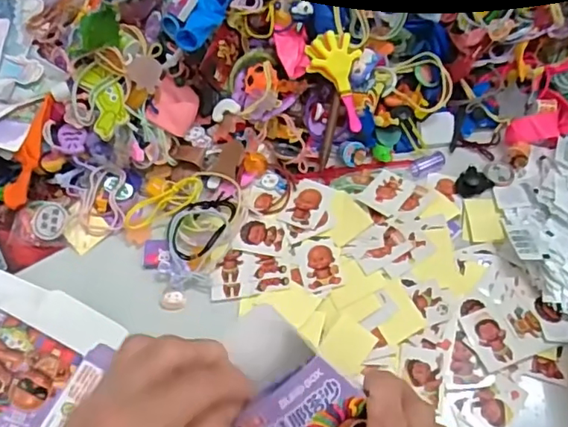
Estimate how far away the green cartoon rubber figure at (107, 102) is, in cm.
44.1
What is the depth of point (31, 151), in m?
0.433
